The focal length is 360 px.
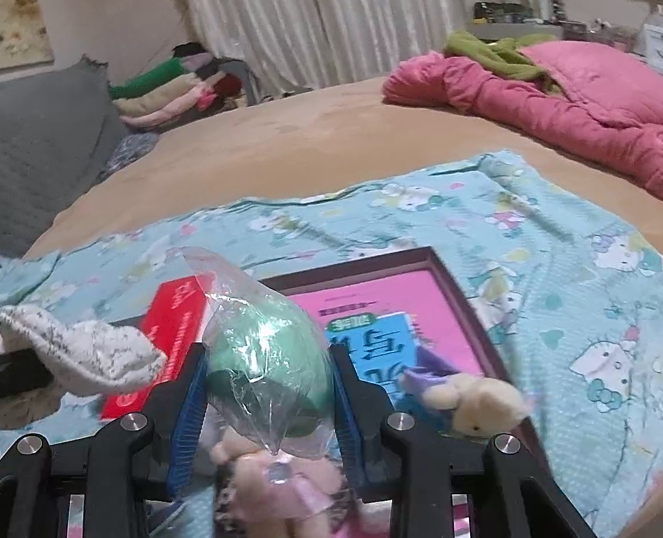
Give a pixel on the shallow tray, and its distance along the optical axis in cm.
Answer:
(433, 303), 36.7 cm

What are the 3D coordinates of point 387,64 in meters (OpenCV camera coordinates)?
(0.519, -1.651, 2.583)

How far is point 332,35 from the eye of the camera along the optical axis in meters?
2.388

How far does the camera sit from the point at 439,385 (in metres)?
0.231

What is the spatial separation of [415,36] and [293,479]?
124.56 inches

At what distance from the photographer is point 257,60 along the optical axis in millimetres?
2416

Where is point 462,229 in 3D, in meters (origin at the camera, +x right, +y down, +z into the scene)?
(0.181, -0.052, 0.470)

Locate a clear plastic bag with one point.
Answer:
(264, 357)

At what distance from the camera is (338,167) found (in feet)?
2.404

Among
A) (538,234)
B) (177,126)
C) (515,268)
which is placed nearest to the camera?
(515,268)

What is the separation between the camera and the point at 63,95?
43.54 inches

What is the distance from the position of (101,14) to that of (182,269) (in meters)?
2.759

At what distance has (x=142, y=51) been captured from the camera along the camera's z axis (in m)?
2.115

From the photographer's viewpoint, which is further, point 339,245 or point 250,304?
point 339,245

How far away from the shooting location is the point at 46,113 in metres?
0.976

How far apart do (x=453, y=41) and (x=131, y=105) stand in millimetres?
1645

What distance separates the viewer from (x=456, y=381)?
228 millimetres

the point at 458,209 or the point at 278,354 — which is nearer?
the point at 278,354

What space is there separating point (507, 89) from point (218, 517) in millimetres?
972
